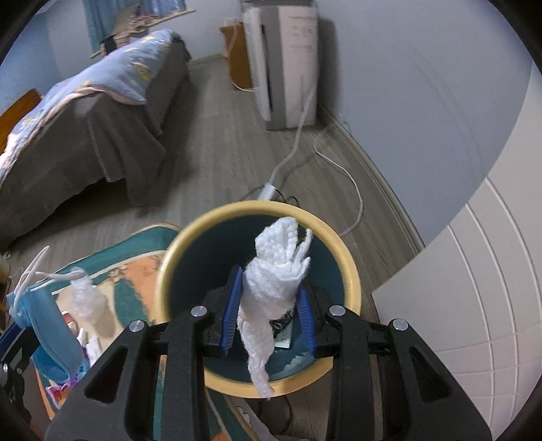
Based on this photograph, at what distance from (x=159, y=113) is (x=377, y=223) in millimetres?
1091

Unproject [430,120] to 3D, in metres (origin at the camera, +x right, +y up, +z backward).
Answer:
(0.352, 0.220, -0.308)

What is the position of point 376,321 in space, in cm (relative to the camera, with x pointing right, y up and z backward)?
(26.0, -23.9, -41.3)

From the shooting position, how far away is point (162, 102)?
90.0 centimetres

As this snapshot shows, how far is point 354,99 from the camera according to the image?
587 mm

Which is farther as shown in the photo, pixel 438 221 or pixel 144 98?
pixel 144 98

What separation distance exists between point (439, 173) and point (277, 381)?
0.484 m

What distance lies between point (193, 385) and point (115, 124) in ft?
2.447

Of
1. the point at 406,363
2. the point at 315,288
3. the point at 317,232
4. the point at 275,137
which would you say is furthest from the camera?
the point at 275,137

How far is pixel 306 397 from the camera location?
33.4cm

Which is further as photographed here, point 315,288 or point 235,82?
point 235,82

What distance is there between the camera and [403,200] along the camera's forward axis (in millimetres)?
494

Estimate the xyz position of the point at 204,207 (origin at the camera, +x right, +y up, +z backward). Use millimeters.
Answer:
(-208, 46, -656)

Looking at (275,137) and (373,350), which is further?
(275,137)

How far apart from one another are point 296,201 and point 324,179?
5.30 inches

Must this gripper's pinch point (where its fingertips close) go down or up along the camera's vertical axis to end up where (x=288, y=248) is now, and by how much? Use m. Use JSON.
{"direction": "up", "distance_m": 0.022}

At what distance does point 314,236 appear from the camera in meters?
0.282

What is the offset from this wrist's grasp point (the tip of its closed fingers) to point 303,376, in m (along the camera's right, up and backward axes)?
(0.036, -0.124, -0.042)

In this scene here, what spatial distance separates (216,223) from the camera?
0.297 m

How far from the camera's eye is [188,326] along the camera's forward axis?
0.065m

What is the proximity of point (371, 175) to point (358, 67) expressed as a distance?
14.38 inches

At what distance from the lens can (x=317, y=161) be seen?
73.4 cm

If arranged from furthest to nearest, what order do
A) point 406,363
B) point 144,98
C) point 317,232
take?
point 144,98 > point 317,232 > point 406,363

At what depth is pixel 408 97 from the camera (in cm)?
34.5

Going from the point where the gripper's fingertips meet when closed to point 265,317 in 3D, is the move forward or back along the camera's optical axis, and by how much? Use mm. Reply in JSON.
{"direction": "back", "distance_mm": 18}

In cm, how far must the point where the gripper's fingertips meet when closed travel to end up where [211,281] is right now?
25.5

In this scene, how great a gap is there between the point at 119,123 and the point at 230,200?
1.583 feet
